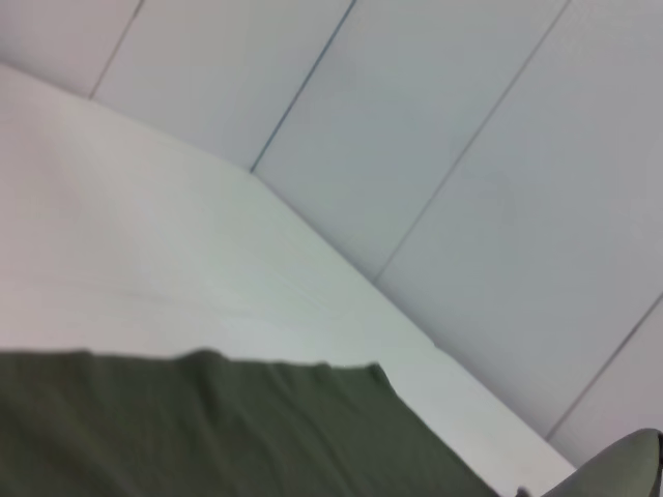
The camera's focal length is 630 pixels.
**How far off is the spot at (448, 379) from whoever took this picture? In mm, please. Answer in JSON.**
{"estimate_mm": 897}

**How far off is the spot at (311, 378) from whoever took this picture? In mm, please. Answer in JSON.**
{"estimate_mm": 600}

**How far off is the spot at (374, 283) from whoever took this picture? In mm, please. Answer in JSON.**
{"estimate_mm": 1178}

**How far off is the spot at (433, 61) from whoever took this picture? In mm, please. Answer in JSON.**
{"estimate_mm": 1184}

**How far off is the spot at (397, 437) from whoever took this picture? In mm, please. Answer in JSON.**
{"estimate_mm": 589}

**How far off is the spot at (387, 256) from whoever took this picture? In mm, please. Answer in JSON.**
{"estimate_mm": 1173}

